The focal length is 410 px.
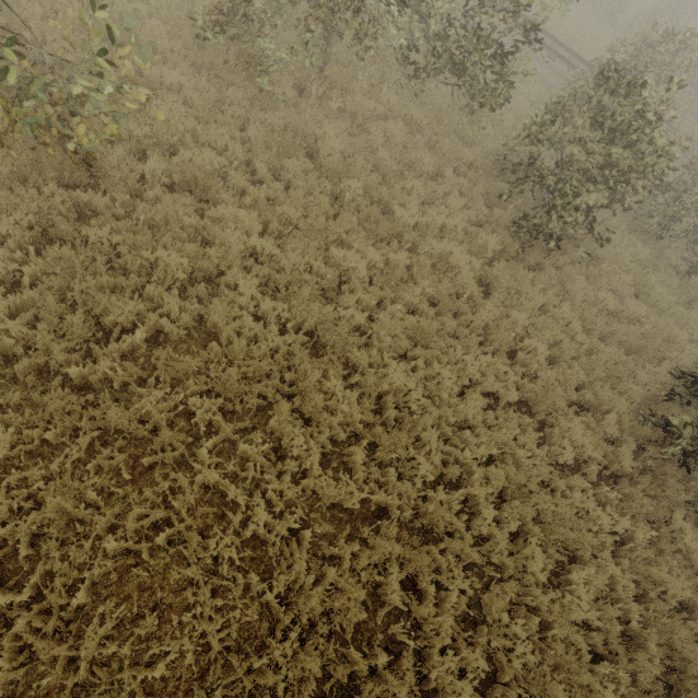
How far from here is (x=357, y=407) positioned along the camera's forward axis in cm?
601

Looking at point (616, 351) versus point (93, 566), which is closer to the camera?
point (93, 566)

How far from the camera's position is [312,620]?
4.75 metres

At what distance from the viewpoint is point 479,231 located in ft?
30.1

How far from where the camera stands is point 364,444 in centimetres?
604

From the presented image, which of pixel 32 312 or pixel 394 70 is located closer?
pixel 32 312

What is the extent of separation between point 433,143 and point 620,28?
83.9ft

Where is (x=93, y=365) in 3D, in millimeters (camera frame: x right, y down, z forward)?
(-3179, 210, 4981)

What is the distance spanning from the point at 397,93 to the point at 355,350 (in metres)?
8.92

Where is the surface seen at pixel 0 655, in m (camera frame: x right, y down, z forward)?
(-3.32, 2.93, 3.71)

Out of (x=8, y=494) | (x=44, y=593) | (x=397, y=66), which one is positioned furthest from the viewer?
(x=397, y=66)

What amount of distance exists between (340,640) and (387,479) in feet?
6.81

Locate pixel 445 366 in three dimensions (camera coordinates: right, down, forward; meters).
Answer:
(1.79, 0.34, 7.57)

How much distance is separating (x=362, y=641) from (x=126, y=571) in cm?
295

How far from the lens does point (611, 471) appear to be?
770 cm

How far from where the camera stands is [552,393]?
7593mm

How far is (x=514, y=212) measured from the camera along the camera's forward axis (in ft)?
35.2

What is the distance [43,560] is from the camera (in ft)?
13.5

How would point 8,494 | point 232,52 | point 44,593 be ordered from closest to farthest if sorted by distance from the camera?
point 44,593, point 8,494, point 232,52

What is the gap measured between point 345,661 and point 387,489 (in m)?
2.15

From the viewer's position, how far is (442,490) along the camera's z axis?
6.38 m

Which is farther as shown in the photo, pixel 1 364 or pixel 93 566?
pixel 1 364

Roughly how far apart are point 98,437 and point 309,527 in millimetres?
2908
